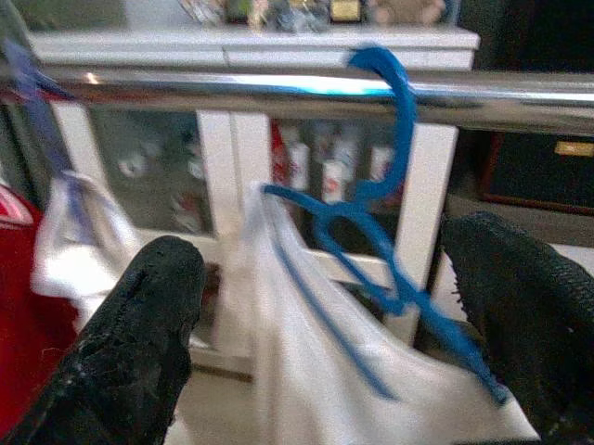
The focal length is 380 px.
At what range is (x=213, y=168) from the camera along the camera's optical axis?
2.410ft

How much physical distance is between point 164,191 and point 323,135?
0.390m

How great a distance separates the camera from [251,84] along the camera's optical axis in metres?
0.172

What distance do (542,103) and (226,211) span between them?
68.4cm

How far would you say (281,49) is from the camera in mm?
602

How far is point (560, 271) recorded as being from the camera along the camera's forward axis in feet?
0.222

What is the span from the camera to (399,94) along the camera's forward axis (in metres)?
0.154

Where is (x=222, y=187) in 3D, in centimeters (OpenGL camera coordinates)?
(-15.2, 6.0, -75.3)

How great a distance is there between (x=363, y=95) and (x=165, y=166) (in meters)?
0.768

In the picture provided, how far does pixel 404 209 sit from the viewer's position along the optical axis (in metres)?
0.688

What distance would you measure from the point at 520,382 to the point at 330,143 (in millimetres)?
723

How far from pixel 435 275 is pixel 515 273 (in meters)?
0.725

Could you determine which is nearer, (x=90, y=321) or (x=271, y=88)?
(x=90, y=321)

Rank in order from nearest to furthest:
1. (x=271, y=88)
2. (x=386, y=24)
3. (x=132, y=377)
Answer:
(x=132, y=377), (x=271, y=88), (x=386, y=24)

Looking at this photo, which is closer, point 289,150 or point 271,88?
point 271,88

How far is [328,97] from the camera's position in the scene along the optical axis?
0.542ft

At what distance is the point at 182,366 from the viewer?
0.073 metres

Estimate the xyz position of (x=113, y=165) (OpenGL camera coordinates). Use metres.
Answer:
(-0.412, 0.117, -0.836)

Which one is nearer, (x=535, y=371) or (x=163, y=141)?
(x=535, y=371)

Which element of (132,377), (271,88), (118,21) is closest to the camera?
(132,377)

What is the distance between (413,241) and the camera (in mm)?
713

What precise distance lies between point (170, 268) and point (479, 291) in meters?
0.071

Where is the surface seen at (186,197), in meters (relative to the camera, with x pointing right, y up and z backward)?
(-0.257, 0.047, -0.860)
